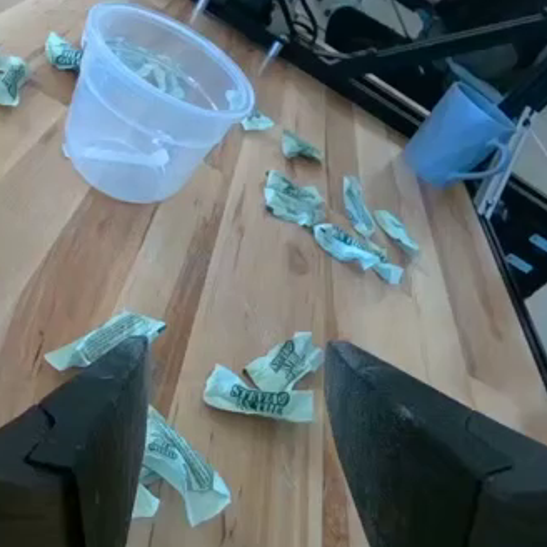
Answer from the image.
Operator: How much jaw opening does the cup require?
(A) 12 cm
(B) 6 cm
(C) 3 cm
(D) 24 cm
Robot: A
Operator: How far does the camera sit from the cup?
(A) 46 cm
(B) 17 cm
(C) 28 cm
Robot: C
